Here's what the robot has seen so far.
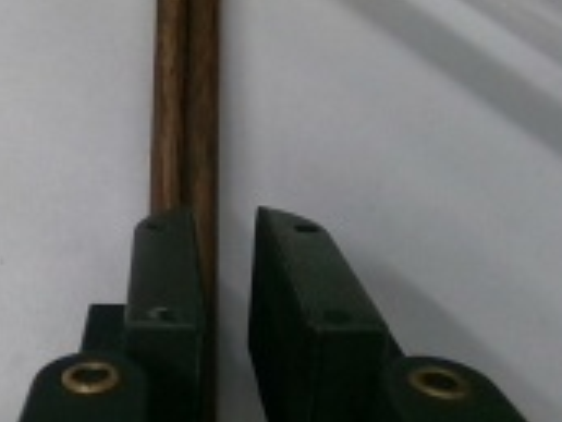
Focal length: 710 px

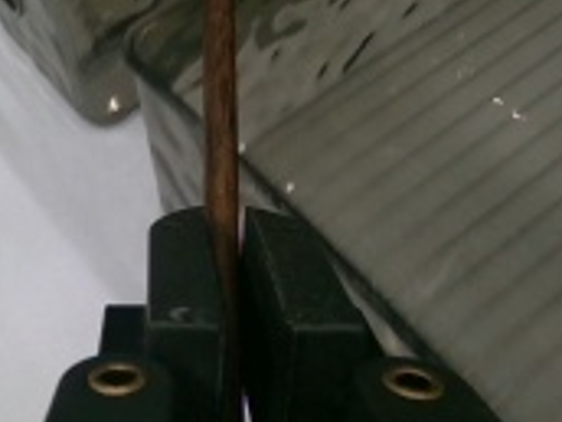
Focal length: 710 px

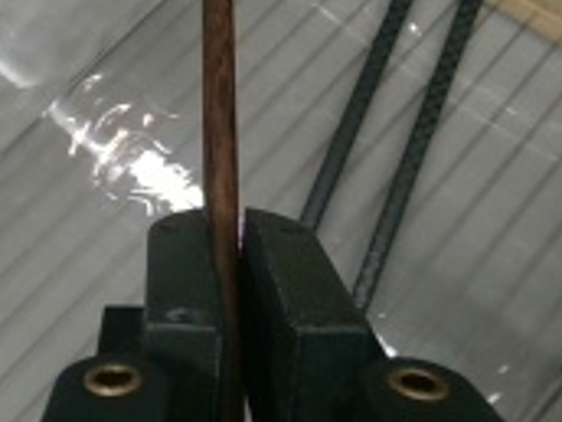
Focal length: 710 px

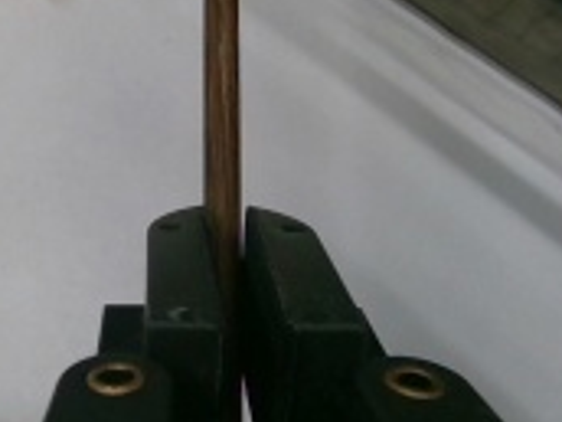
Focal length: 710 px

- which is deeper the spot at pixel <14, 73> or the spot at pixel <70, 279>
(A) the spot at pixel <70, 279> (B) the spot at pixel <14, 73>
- B
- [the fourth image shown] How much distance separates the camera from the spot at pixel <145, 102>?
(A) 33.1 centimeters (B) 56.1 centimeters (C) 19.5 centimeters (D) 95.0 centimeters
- C
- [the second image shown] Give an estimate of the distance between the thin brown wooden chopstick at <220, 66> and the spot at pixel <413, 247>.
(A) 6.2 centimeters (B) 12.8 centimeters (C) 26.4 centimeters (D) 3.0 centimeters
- B
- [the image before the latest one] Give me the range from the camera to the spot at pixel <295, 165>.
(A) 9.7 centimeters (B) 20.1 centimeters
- B
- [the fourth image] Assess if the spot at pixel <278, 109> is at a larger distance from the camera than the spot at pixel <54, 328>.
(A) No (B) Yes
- B
